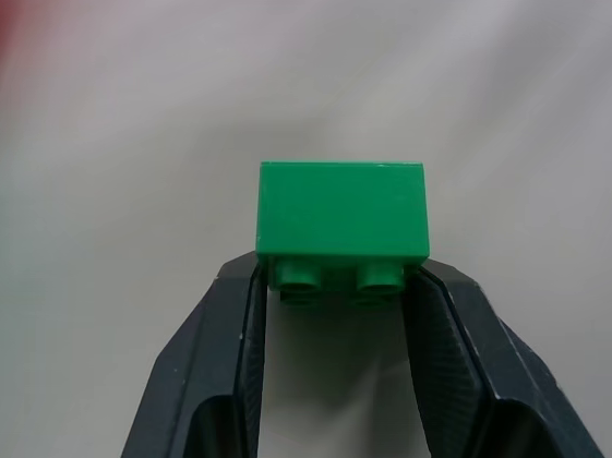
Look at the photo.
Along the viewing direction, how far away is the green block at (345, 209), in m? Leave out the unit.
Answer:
0.084
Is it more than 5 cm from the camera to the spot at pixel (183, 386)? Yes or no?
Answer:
Yes
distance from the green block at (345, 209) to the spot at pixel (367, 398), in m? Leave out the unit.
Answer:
0.042
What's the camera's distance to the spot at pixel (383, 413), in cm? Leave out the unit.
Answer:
9.1
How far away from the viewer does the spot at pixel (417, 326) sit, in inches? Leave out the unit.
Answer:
3.7
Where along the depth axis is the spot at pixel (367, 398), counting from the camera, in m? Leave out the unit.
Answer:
0.093
